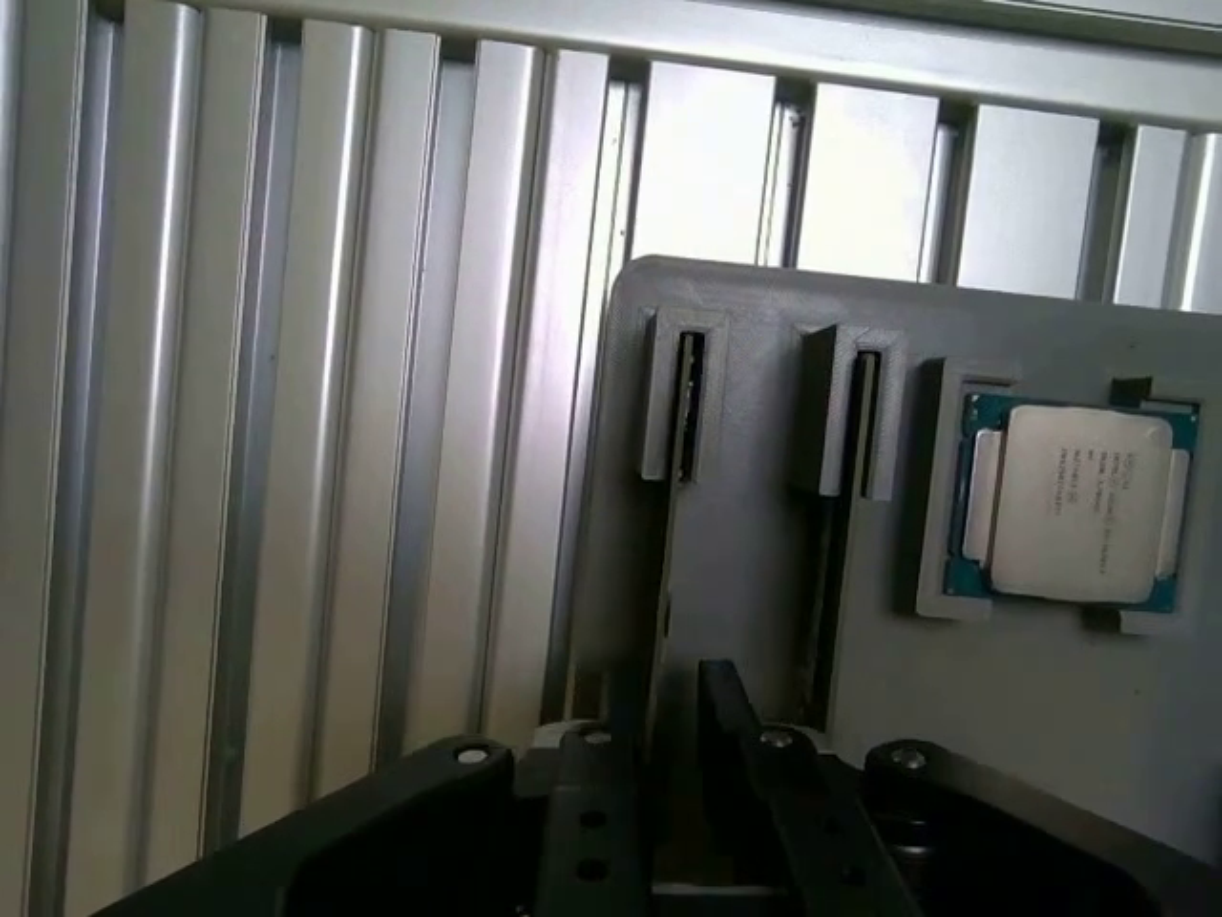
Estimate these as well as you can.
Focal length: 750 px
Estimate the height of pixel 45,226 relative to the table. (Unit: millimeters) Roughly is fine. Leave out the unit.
0
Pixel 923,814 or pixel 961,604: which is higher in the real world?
pixel 923,814
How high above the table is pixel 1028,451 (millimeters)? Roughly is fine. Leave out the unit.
23
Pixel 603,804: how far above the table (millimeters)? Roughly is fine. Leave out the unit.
95
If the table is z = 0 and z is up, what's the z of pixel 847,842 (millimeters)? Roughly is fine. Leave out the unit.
106
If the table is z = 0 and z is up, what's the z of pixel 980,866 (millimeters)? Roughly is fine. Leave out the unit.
96
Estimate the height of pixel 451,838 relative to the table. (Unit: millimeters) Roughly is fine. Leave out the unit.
90
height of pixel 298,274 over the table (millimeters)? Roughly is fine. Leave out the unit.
0
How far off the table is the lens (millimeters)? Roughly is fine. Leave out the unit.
183
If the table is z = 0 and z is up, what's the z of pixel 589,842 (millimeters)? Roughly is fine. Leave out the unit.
103
